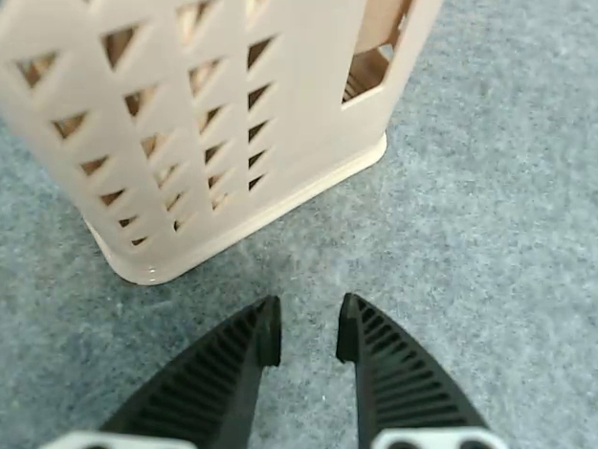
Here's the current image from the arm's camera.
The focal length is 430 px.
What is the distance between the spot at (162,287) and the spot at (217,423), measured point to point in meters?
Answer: About 0.100 m, straight-line.
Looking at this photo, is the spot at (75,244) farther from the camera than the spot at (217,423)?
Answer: yep
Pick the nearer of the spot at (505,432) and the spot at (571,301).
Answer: It looks like the spot at (505,432) is nearer.
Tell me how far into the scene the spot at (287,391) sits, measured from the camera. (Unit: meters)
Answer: The spot at (287,391) sits about 0.159 m away.
